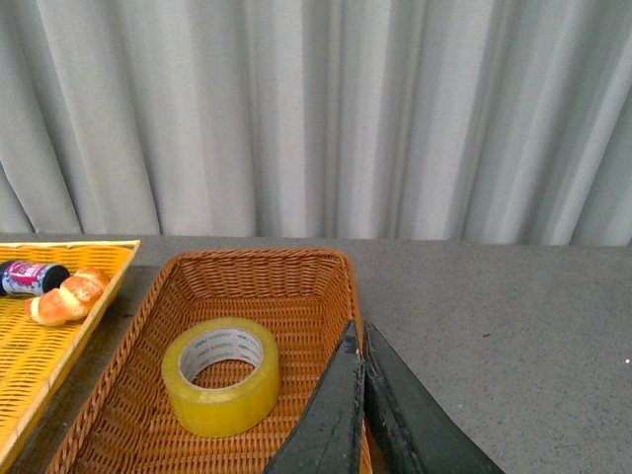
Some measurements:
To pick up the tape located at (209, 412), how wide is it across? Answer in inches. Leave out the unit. 4.0
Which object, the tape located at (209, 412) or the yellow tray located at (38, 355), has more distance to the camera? yellow tray
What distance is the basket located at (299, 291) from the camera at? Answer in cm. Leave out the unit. 54.0
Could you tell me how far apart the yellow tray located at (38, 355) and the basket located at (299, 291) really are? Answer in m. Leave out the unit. 0.319
